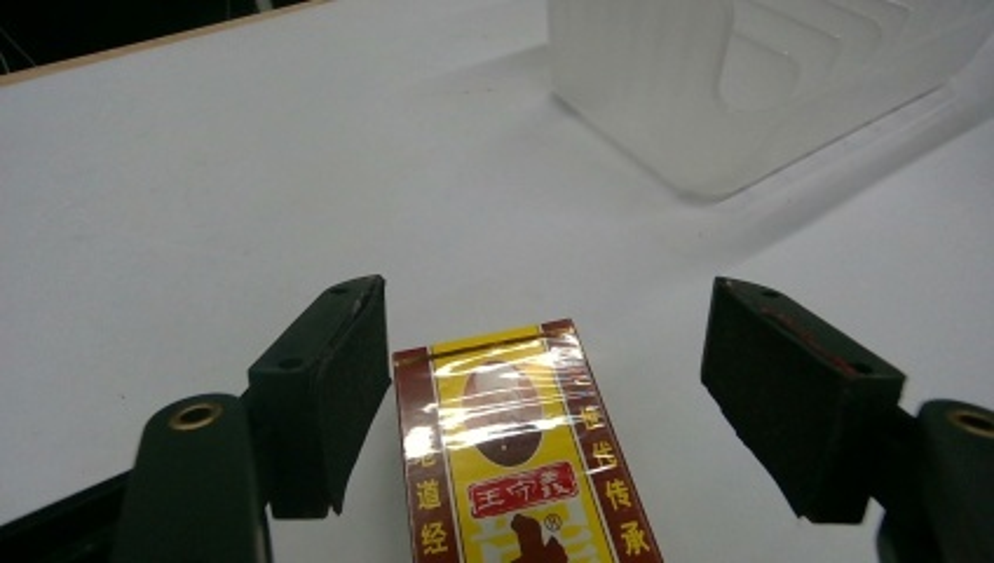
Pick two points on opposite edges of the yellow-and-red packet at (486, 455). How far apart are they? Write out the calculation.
Real size ≈ 5.8 cm
Opposite edges: (406, 464), (615, 441)
Size in pixels = √((615 - 406)² + (464 - 441)²) = 210 px
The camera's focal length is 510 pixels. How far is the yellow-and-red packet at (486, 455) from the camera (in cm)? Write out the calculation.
Distance from the camera = focal length · real size / size in pixels = 510 · 5.8 / 210 = 14.1 cm
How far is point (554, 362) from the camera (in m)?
0.16
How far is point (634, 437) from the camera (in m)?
0.17
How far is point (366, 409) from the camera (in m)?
0.09
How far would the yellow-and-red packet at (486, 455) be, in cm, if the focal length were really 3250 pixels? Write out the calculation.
Distance from the camera = focal length · real size / size in pixels = 3250 · 5.8 / 210 = 89.8 cm
